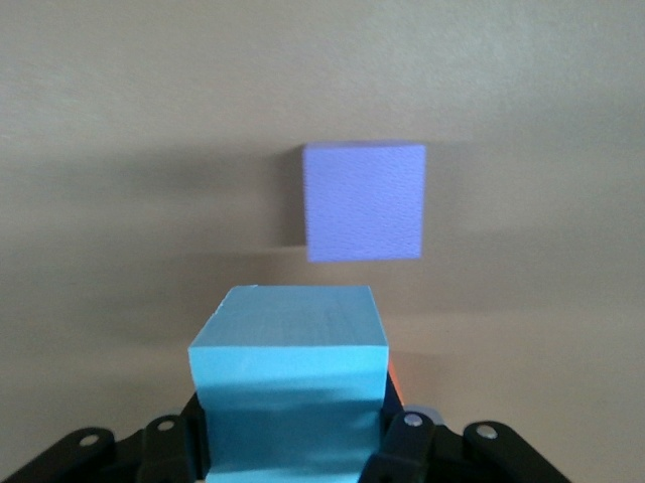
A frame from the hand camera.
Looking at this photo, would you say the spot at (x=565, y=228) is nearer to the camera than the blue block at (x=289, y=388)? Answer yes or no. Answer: no
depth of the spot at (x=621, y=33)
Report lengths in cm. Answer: Close to 22.7 cm.
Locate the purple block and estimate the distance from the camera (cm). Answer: (x=364, y=201), 19.4 cm
